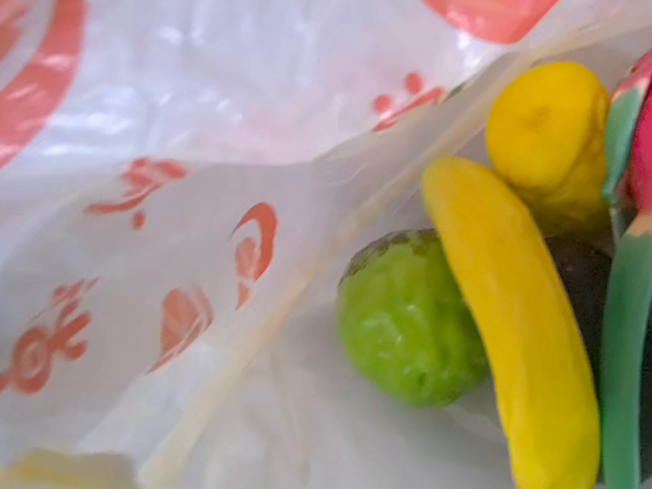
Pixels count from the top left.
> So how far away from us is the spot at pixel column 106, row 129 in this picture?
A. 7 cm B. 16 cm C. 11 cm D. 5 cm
C
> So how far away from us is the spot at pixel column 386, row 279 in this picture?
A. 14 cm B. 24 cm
B
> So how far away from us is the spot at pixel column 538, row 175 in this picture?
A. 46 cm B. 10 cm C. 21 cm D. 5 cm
C
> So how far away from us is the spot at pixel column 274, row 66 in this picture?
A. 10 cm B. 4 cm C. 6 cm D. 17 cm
A
